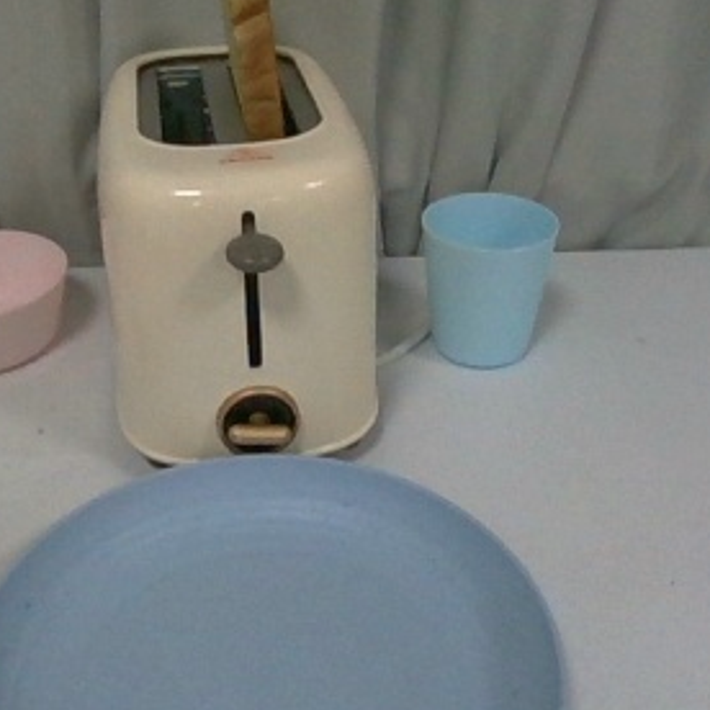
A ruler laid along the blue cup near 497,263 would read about 108 mm.
